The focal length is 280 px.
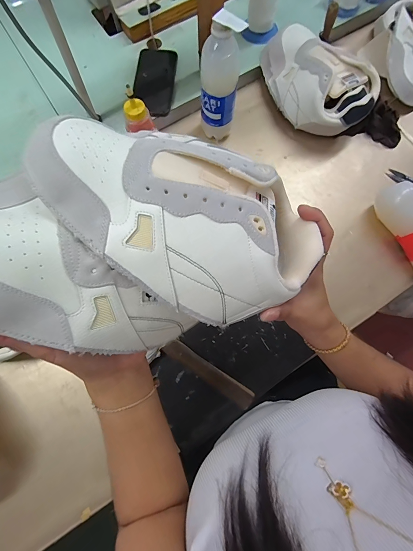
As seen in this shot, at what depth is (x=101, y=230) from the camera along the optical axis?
19.6 centimetres

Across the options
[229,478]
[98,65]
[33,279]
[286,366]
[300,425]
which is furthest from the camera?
[98,65]

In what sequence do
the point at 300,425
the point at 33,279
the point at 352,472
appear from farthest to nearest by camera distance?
the point at 300,425 → the point at 352,472 → the point at 33,279

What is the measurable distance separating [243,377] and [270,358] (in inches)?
2.08

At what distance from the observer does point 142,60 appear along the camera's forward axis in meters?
0.588

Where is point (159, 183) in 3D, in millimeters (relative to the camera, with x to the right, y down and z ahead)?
(-34, -67, 202)

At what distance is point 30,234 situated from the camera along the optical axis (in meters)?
0.180

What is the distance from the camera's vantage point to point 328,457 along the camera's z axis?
0.229m

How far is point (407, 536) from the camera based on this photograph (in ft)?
0.550

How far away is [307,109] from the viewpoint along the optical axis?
1.697 ft

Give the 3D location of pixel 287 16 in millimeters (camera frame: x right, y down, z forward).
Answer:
(204, -649, 698)

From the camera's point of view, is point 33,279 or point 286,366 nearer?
point 33,279

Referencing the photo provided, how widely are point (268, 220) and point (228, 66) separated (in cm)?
35.8

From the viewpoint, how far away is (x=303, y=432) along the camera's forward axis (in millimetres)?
257

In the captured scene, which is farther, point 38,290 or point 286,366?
point 286,366

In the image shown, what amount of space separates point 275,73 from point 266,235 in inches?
20.65

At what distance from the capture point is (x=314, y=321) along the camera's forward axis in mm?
275

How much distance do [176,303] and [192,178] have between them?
0.320 feet

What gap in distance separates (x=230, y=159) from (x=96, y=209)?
0.112 meters

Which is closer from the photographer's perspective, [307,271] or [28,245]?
[28,245]

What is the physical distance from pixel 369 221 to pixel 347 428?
1.330 feet

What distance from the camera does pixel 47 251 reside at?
0.600 ft

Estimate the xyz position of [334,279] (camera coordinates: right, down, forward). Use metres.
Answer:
(0.239, 0.007, 0.521)
